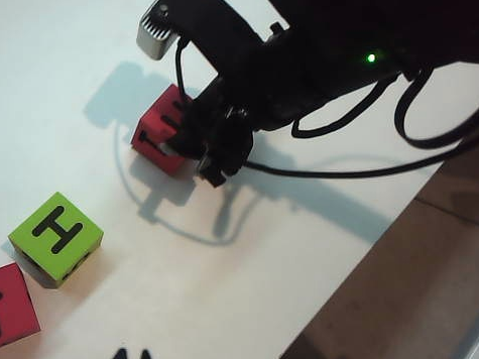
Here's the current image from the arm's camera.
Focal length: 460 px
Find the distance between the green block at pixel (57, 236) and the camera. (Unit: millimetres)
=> 355 millimetres
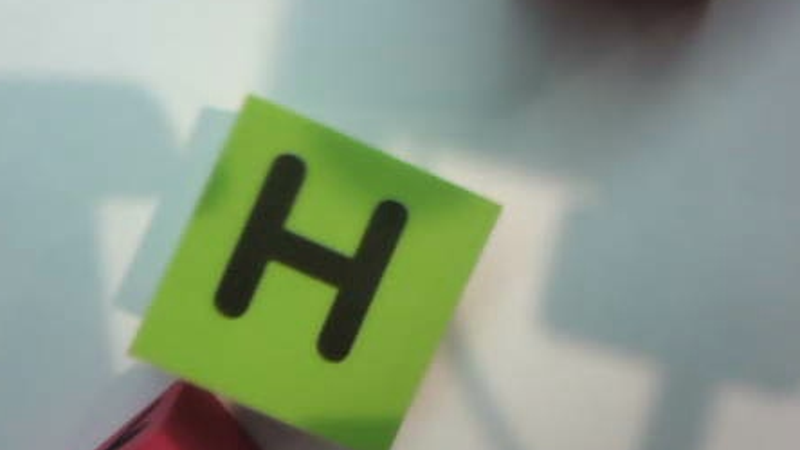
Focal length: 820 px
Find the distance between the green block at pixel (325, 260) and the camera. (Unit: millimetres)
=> 144 millimetres
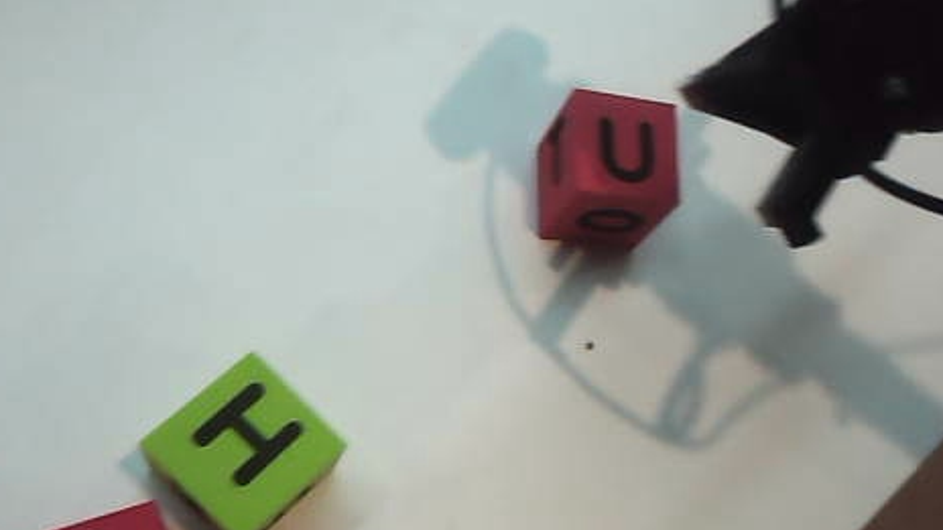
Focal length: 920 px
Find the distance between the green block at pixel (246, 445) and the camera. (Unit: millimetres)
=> 333 millimetres
